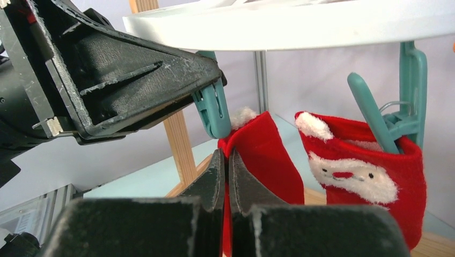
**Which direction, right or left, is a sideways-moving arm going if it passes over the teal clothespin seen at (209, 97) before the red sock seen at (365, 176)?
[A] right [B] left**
[A] right

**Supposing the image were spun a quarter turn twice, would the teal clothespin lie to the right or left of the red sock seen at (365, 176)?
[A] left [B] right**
[B] right

